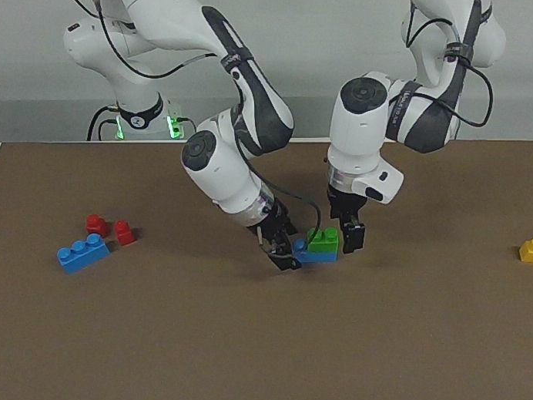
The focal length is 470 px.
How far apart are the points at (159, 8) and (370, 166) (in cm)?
42.0
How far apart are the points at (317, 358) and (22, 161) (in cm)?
88.4
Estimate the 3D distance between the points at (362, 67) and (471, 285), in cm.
111.3
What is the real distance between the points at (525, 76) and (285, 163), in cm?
123.7
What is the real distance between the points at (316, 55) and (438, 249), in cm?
102.0
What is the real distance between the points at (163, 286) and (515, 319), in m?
0.72
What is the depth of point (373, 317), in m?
0.96
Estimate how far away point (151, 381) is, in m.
0.88
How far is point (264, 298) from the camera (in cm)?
97.4
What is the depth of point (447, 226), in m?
1.09
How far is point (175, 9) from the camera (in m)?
0.75
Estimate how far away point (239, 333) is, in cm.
93.2
